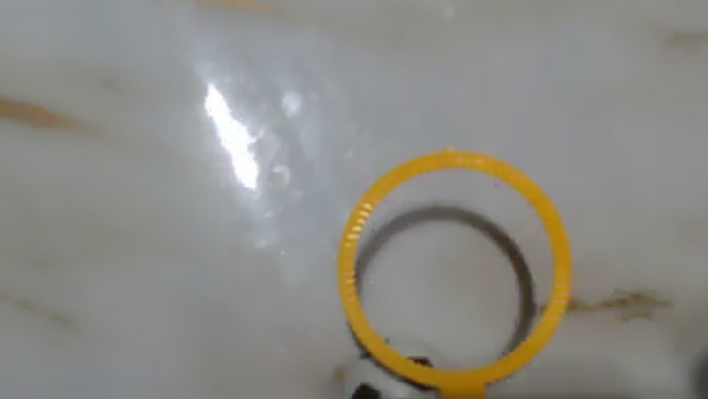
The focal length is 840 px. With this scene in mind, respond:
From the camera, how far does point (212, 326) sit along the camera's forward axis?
0.886 feet

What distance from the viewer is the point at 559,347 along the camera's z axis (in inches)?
10.81

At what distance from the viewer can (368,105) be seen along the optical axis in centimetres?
27.8

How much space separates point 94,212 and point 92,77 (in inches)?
1.72

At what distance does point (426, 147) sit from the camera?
0.911 feet

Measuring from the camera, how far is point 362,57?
0.916ft

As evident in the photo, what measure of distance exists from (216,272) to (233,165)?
0.115 feet

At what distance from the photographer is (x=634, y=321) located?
0.276m

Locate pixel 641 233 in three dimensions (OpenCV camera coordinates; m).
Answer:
(0.093, 0.011, 0.279)

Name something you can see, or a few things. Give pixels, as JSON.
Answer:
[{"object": "yellow bubble ring", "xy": [454, 293]}]

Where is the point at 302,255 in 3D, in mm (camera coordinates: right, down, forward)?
(-17, 18, 273)

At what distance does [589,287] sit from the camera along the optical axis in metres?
0.277

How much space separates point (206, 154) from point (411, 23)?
0.079m

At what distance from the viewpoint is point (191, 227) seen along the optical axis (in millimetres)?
273

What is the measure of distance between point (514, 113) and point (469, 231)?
41 mm
